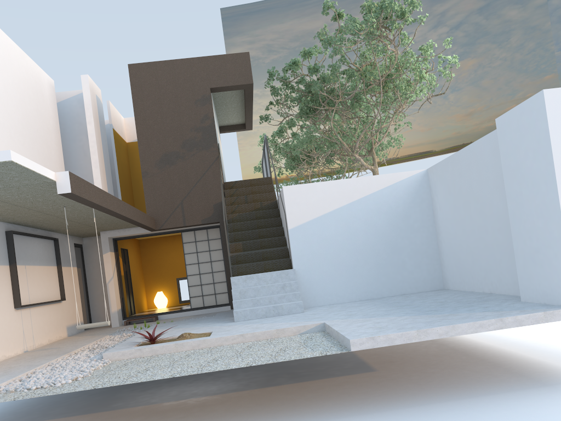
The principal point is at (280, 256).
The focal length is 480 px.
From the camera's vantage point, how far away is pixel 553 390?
4.76 meters

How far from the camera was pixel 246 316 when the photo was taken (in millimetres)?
7935

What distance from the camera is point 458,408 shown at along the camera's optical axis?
459cm

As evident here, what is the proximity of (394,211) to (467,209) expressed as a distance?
1.57m

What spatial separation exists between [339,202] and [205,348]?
13.1 feet

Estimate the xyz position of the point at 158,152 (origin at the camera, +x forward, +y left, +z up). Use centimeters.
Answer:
(1080, 273, 231)

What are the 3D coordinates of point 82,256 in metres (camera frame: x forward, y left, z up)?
(11.67, 4.76, -0.01)

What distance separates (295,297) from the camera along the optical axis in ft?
26.9

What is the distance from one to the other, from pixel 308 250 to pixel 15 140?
5.69m

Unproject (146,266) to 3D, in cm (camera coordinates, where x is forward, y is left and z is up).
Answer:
(1412, 393, -30)

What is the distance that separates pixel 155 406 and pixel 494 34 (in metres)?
20.5

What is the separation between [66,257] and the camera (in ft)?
34.4

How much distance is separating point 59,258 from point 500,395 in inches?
335

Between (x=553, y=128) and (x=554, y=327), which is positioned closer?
(x=553, y=128)

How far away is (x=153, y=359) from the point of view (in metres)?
5.89

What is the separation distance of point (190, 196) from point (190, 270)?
1828 mm

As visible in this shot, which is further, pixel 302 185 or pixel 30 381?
pixel 302 185

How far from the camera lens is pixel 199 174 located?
1085 centimetres

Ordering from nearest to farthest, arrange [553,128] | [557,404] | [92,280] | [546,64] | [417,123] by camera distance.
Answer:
[557,404]
[553,128]
[92,280]
[546,64]
[417,123]

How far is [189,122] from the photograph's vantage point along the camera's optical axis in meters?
10.9

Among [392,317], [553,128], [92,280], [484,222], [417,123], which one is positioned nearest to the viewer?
[553,128]

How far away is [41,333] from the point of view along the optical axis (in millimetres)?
8812

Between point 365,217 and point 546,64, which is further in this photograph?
point 546,64
